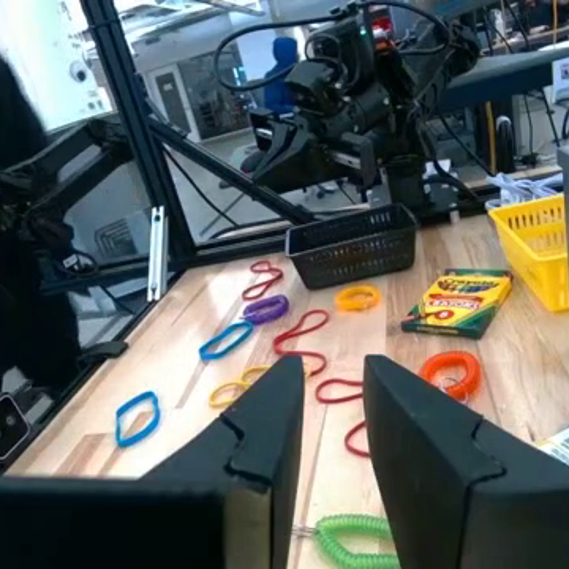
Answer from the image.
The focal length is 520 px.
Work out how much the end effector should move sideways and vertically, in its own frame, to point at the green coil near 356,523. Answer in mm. 29mm right, 173mm down
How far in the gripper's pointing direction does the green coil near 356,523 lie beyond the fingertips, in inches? about 5in
